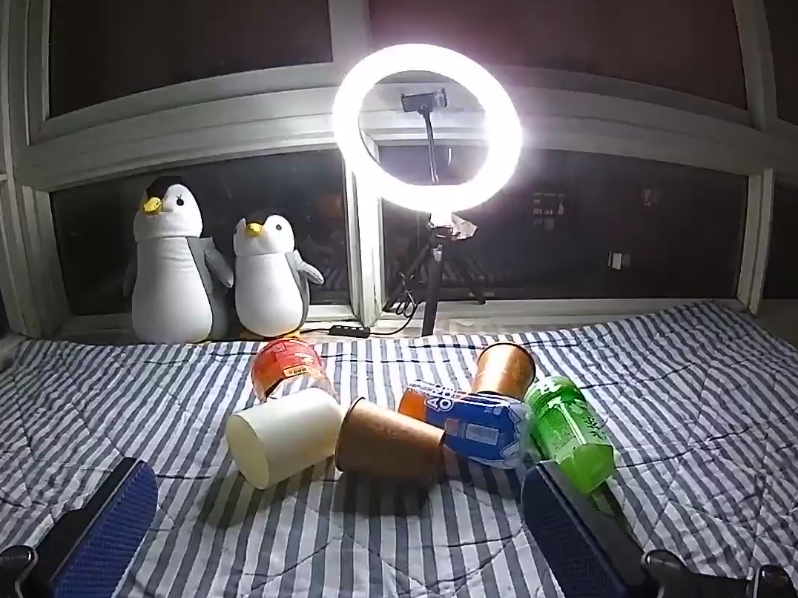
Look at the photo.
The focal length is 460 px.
Prompt: The white cup seen at x=279, y=439: how wide?
Response: In reality, the white cup seen at x=279, y=439 is 71 millimeters wide.

Prompt: Quick question, how long is the white cup seen at x=279, y=439?
Response: Measured end to end, the white cup seen at x=279, y=439 is approximately 114 millimeters.

Prompt: Camera-to-green bottle seen at x=567, y=432 range?
Response: Measured from the camera, the green bottle seen at x=567, y=432 is 365 millimeters away.

Prompt: Which is at less depth: the brown paper cup seen at x=506, y=368 or the white cup seen at x=279, y=439?
Response: Checking the brown paper cup seen at x=506, y=368 against the white cup seen at x=279, y=439, the one with less depth is the white cup.

